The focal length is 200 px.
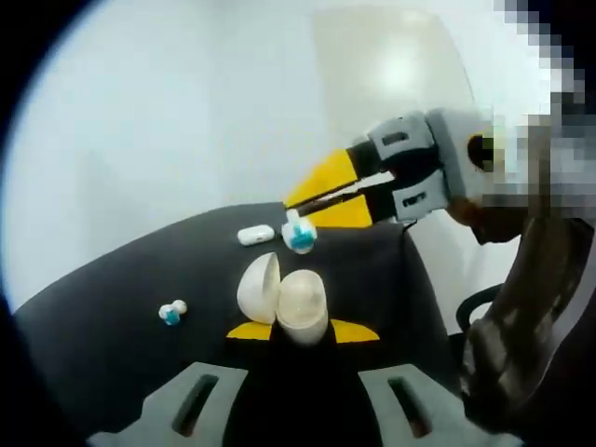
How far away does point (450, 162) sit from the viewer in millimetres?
113

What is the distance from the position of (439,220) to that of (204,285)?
70.5cm

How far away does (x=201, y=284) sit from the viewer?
0.636ft

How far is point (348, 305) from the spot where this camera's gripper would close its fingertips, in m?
0.045

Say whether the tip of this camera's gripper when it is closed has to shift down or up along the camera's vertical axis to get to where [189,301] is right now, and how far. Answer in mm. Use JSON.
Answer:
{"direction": "down", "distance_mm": 22}

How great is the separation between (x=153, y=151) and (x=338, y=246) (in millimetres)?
637

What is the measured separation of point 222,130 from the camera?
72.0 cm

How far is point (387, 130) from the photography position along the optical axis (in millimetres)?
113

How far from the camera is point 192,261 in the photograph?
261mm

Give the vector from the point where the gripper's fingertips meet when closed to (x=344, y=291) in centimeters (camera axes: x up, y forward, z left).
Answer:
(-0.5, 4.1, -3.9)

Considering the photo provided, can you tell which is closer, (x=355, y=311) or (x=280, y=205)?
(x=355, y=311)

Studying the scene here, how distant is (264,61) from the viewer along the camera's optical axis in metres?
0.572

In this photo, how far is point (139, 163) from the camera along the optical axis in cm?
42.7

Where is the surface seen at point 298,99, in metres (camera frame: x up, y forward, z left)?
(0.464, 0.601, 0.016)

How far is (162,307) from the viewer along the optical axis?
0.421 ft

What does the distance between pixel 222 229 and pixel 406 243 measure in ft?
1.233

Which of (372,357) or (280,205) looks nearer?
(372,357)

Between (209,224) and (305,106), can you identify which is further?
(305,106)

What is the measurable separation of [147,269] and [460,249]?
89.3cm

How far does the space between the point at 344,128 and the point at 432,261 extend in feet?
1.895

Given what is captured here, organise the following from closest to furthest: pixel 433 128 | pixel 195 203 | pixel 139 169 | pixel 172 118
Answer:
pixel 433 128 < pixel 139 169 < pixel 172 118 < pixel 195 203

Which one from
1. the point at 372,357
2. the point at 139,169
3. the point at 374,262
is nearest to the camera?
the point at 372,357

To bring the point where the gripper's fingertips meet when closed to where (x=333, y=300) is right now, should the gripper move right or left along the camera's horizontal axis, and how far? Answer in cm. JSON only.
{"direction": "right", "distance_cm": 2.8}

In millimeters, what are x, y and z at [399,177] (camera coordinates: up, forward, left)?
(37, 130, -72)

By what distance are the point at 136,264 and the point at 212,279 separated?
20.6 cm

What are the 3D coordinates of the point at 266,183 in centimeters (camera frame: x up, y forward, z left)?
(17.1, 74.6, 14.1)

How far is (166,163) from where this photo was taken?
0.528 metres
